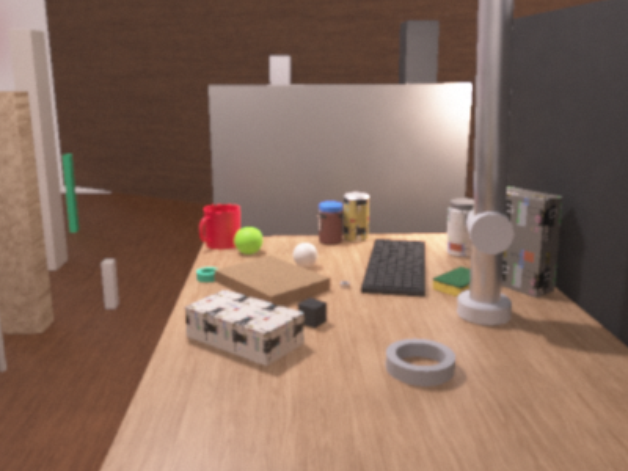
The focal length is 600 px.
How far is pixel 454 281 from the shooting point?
3.995 ft

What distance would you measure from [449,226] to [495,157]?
45.0cm

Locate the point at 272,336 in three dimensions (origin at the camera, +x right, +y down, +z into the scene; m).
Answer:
(-0.065, 0.157, 0.936)

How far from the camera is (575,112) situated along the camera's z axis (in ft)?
3.777

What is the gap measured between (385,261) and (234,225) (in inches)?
15.79

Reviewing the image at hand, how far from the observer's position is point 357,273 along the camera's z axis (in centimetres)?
134.1

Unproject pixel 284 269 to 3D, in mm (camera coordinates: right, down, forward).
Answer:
(-63, 72, 1289)

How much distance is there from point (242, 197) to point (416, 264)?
722 millimetres

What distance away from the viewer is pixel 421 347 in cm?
96.1

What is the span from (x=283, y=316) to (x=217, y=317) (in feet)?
0.352

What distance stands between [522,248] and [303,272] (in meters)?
0.448

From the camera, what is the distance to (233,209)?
5.148 feet

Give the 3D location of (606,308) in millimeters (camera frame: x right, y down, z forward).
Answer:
(518, 129, 1065)

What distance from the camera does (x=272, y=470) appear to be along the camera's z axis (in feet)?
2.305

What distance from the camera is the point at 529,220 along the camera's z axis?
46.36 inches

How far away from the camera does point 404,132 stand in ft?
6.050

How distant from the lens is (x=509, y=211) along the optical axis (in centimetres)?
121.2
